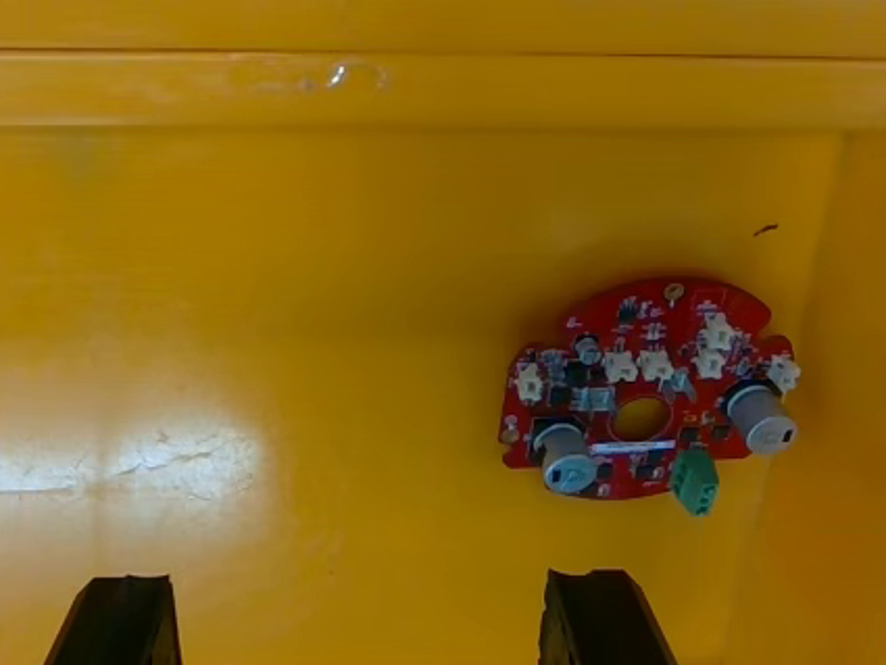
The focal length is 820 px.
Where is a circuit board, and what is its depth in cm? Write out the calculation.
Position in the image: (636, 380)
Edges: (507, 446), (763, 335)
Size in the image = √((763 - 507)² + (446 - 335)²) = 279 px
Actual size ≈ 8.7 cm
Distance = focal length × actual size / size in the image = 820 × 8.7 / 279 = 25.6 cm
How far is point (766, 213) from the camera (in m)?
0.249
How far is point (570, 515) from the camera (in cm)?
28.5
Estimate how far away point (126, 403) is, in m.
0.256
